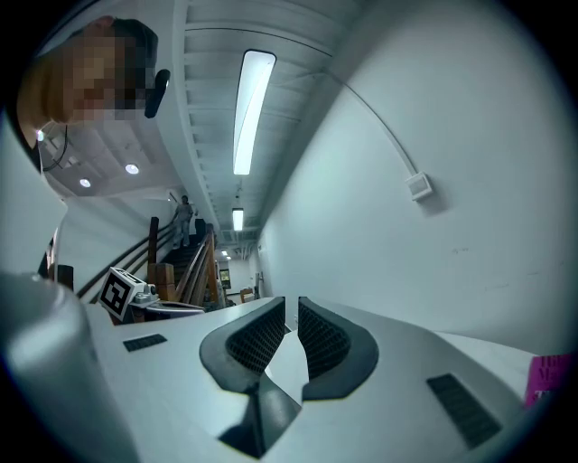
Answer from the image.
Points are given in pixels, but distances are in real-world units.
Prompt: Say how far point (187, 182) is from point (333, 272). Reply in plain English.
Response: Roughly 2052 millimeters.

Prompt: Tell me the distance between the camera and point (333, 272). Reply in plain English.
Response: Maybe 976 millimeters.

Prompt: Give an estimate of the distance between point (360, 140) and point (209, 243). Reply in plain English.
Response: Looks like 3125 millimeters.

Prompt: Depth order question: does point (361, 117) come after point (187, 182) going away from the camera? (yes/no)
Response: no

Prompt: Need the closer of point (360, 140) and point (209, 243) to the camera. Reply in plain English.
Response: Going with point (360, 140).

